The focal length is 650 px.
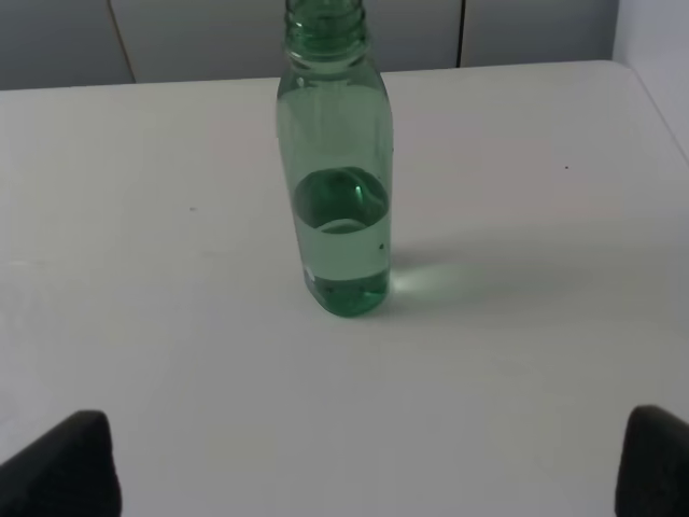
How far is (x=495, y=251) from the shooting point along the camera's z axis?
0.50 metres

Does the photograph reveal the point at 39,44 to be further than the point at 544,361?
Yes

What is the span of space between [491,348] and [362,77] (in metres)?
0.21

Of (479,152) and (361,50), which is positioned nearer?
(361,50)

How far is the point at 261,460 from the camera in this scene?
396 millimetres

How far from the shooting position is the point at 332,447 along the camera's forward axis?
40.1 cm

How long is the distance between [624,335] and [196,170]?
0.36 metres

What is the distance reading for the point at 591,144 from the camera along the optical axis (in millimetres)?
572

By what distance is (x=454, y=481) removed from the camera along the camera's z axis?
1.261ft

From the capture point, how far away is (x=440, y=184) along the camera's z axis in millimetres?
545

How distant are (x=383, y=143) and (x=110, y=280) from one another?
24.6 centimetres

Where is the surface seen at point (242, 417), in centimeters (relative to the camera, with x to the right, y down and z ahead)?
(-6.6, 9.9, 41.5)

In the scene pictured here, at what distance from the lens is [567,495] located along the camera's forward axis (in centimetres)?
37.7

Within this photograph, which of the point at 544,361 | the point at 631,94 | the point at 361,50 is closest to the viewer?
the point at 361,50

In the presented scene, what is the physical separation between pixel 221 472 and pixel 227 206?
224mm

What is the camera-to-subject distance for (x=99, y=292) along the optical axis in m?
0.48

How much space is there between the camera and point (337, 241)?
405 millimetres

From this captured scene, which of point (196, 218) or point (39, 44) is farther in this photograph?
point (39, 44)

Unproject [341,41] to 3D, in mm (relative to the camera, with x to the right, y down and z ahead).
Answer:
(-2, -106, 319)

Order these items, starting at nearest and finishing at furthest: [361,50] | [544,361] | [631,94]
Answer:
[361,50]
[544,361]
[631,94]

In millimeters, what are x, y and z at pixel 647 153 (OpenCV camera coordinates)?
(255, -90, 562)

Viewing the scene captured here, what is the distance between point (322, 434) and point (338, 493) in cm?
3.8

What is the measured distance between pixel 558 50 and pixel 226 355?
1.829ft
